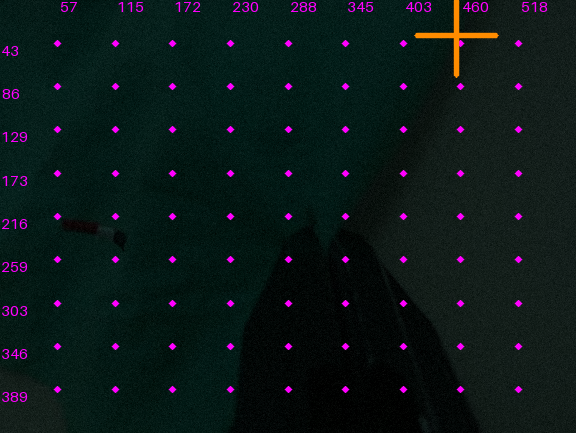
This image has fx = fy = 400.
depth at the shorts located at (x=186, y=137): 9.0 centimetres
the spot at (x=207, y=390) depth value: 8.8 centimetres
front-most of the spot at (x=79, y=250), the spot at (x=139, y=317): the spot at (x=139, y=317)
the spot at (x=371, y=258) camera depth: 7.6 centimetres
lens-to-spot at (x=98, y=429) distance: 9.4 centimetres
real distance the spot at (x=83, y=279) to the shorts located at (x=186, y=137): 5.5 centimetres
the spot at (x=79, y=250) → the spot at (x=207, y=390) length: 5.7 centimetres
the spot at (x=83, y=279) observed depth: 11.2 centimetres
